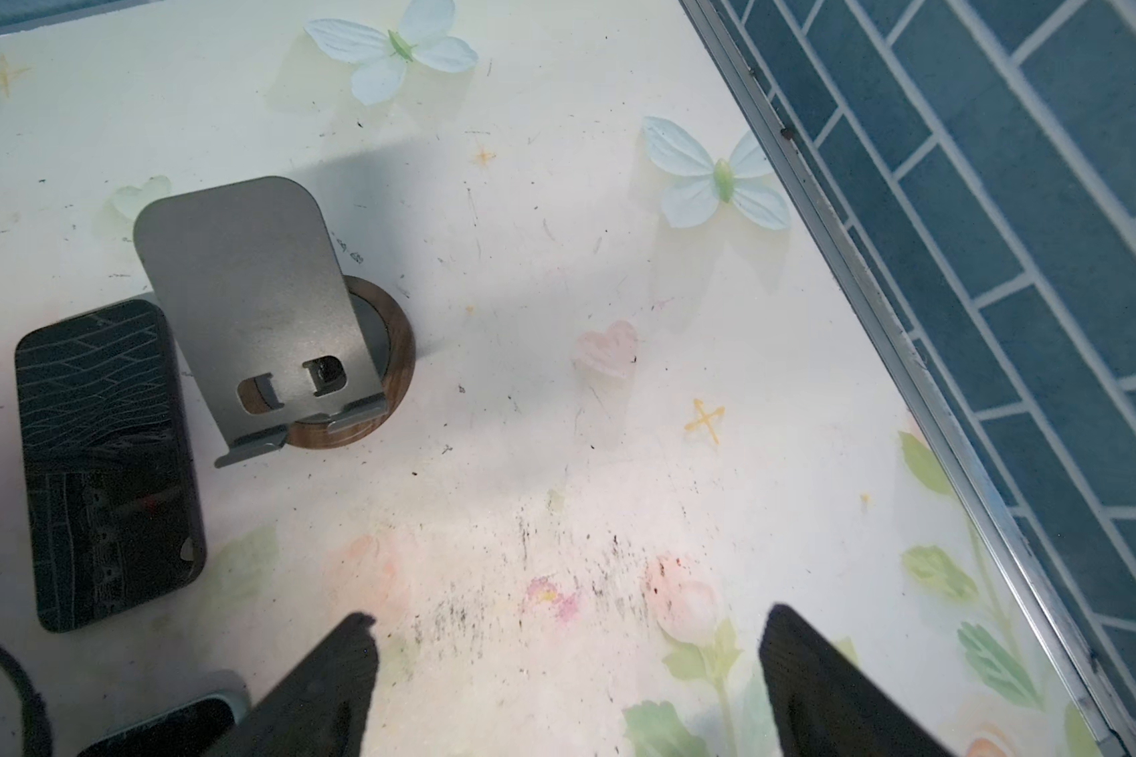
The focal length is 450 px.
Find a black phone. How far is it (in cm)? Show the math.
Pixel: (116, 527)
Endpoints: (79, 316), (126, 608)
Size in the image = √((126 − 79)² + (608 − 316)²) = 296 px
True size ≈ 14.9 cm
Distance = focal length × true size ÷ size in the image = 450 × 14.9 ÷ 296 = 22.7 cm
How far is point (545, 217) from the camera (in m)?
0.29
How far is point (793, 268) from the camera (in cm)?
29.3
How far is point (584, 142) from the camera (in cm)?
30.9
